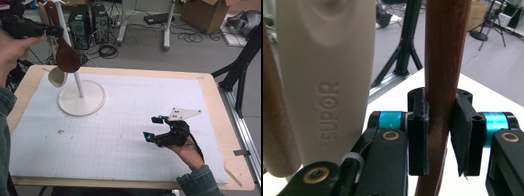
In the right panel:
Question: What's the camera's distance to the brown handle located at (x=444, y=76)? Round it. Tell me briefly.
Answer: The brown handle located at (x=444, y=76) sits 8 cm from the camera.

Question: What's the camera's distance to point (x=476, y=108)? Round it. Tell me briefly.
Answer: Point (x=476, y=108) sits 64 cm from the camera.

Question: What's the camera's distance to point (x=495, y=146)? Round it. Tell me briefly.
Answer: Point (x=495, y=146) sits 7 cm from the camera.

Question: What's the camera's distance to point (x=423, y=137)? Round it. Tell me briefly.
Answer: Point (x=423, y=137) sits 8 cm from the camera.

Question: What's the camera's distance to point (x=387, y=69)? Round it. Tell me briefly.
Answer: Point (x=387, y=69) sits 162 cm from the camera.

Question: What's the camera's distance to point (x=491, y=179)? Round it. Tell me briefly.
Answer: Point (x=491, y=179) sits 7 cm from the camera.

